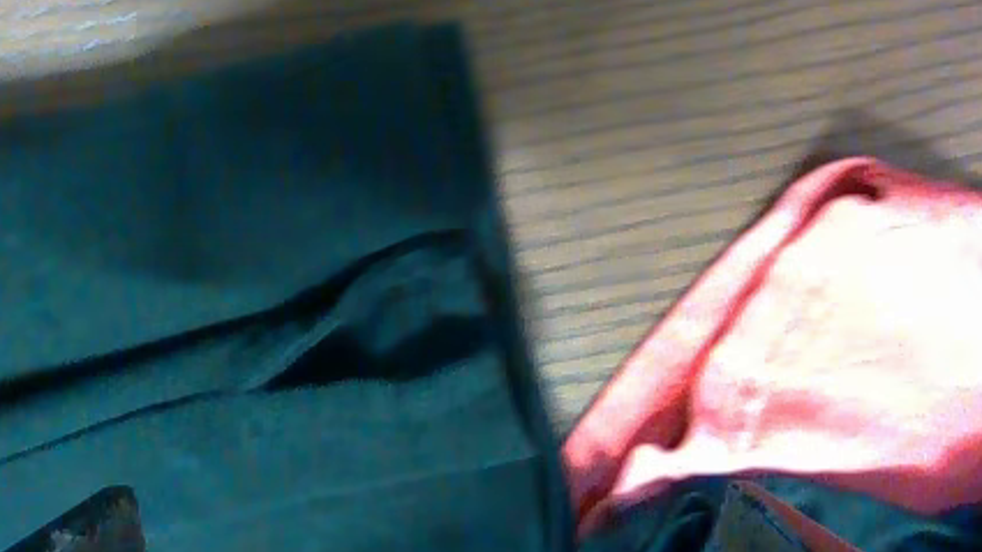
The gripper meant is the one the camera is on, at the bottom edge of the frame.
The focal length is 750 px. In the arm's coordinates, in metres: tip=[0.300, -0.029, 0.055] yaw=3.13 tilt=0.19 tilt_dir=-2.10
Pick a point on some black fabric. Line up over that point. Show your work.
Black fabric: pixel (158, 294)
Spot straight below the gripper: (397, 355)
Gap right in the picture ≈ -0.048 m
Gap up in the picture ≈ 0.013 m
Picture right, in the arm's axes = (cos(yaw), sin(yaw)) = (cos(3.13), sin(3.13)) = (-1.000, 0.012)
Picture up, in the arm's axes = (-sin(yaw), cos(yaw)) = (-0.012, -1.000)
Move = gap right × picture right + gap up × picture up = -0.048 × (-1.000, 0.012) + 0.013 × (-0.012, -1.000) = (0.048, -0.014) m
Goal = tip + move = (0.300, -0.029) + (0.048, -0.014) = (0.348, -0.043) m
Distance to move = √(0.048² + (-0.014)²) = 0.050 m
Lined up before moving (within 0.02 m)? 0.050 ≥ 0.02, so no
